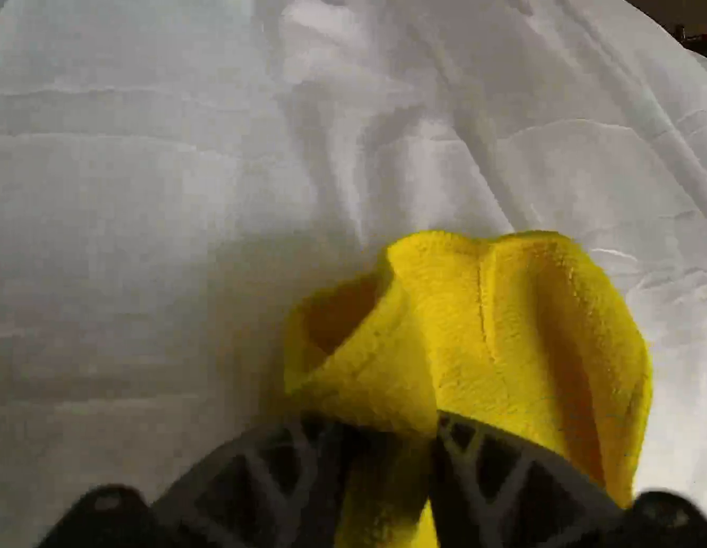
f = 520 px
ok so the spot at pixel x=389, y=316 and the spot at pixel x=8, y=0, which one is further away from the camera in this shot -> the spot at pixel x=8, y=0
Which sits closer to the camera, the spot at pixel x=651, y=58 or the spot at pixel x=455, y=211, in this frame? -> the spot at pixel x=455, y=211
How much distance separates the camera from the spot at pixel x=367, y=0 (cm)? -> approximately 26.9 cm
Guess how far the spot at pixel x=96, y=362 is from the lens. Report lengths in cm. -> approximately 11.1 cm
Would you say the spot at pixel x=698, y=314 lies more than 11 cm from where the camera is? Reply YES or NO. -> YES
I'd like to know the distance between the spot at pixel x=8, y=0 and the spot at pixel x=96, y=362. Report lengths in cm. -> approximately 14.0 cm
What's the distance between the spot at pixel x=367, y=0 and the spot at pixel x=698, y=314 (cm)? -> approximately 23.3 cm
